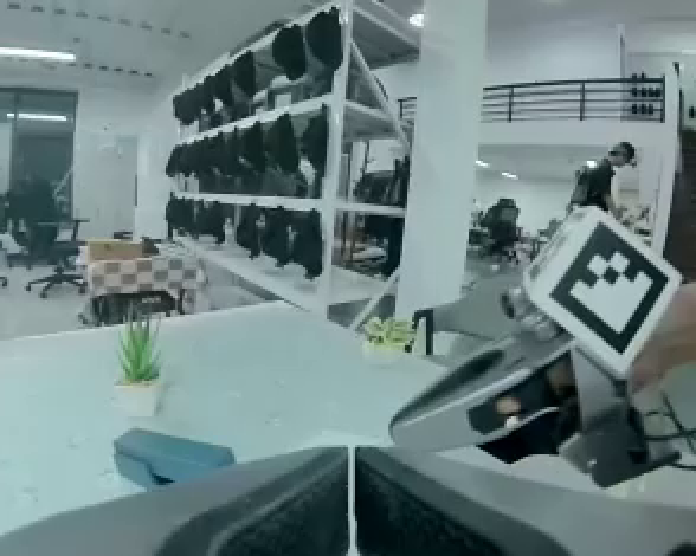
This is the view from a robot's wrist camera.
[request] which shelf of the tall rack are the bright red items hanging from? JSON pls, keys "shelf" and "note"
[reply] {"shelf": null, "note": "the items hanging on the rack are black, not bright red"}
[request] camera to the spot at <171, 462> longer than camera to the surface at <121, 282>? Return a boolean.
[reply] false
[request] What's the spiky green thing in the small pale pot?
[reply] It's a small potted plant with pointed, aloe-like leaves.
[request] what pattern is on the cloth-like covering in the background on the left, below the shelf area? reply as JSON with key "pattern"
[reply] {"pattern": "checkered"}
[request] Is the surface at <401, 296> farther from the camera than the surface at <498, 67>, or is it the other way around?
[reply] the surface at <498, 67>
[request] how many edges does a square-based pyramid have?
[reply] A square-based pyramid has 8 edges.
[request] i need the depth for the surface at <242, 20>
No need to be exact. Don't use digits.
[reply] three hundred sixteen centimetres
